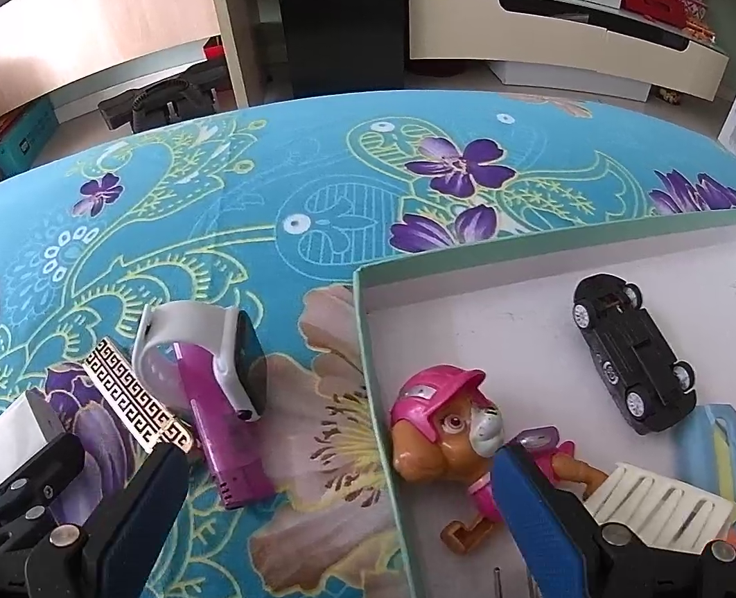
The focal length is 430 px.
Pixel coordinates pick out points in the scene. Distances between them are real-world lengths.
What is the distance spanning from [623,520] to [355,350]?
0.13m

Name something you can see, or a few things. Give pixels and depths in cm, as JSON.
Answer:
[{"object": "open box", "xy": [546, 255], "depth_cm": 19.3}, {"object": "pink toy dog", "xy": [443, 432], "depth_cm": 13.0}, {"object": "black toy car", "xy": [633, 353], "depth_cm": 14.9}]

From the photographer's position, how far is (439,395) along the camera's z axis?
13.0 centimetres

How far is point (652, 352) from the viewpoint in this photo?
0.484 feet

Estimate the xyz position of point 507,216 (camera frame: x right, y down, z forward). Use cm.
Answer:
(8.0, -4.7, 23.0)

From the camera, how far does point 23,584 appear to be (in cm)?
4.6

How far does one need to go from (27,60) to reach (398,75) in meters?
1.23

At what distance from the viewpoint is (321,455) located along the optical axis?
0.520ft

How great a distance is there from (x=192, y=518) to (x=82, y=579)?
0.331 ft

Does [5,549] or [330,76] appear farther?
[330,76]

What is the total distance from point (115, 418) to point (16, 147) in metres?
1.54

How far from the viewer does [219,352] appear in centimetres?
13.6

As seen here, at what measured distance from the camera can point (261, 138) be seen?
0.906 ft

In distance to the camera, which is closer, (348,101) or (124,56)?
(348,101)

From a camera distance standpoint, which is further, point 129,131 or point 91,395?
point 129,131

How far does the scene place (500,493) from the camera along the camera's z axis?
0.10 metres

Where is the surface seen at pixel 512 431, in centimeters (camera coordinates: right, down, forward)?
(5.9, 5.2, 15.9)

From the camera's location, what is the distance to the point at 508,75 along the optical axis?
1.22 m
